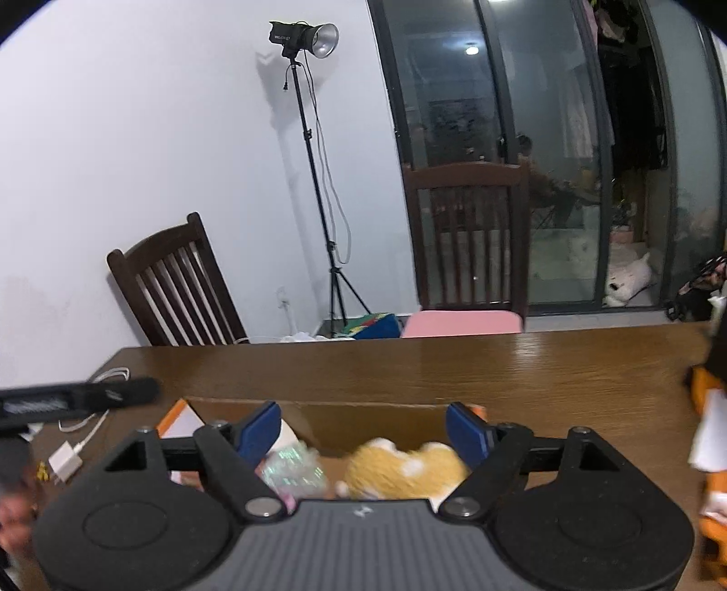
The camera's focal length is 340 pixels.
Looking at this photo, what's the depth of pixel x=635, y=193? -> 204.4 cm
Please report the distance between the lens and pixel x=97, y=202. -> 61.0 cm
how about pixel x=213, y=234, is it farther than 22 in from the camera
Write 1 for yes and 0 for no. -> 1
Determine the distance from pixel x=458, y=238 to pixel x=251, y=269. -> 85.1 cm
